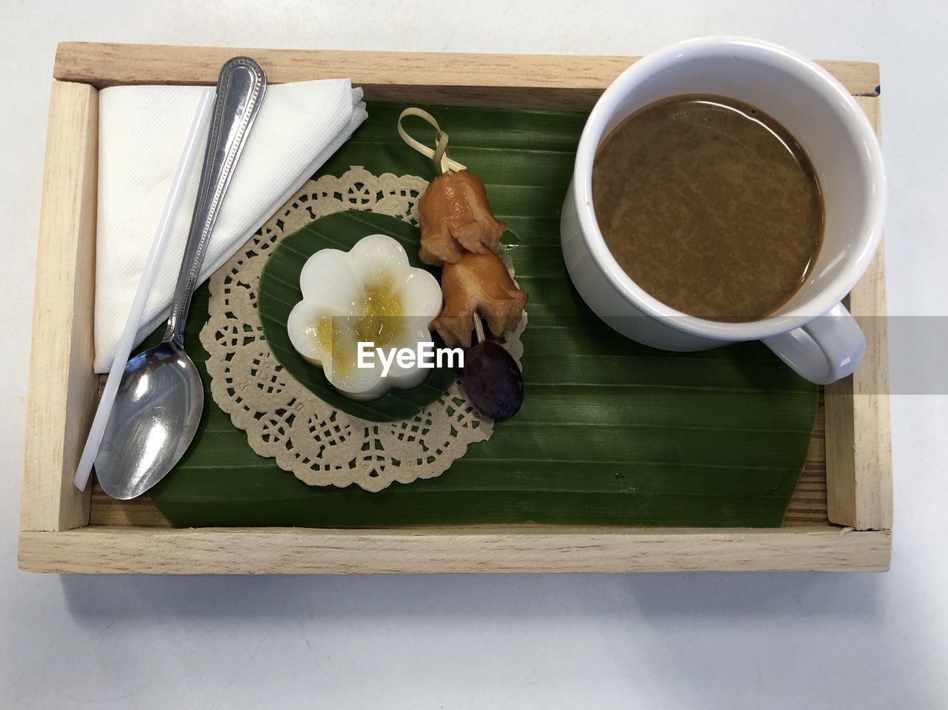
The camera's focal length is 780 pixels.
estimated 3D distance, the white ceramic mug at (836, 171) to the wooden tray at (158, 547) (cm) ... 24.5
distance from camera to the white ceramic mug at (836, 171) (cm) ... 23.9
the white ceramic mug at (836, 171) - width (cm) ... 9.8
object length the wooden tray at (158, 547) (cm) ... 29.1
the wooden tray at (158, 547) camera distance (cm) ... 25.5
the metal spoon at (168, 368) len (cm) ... 15.6
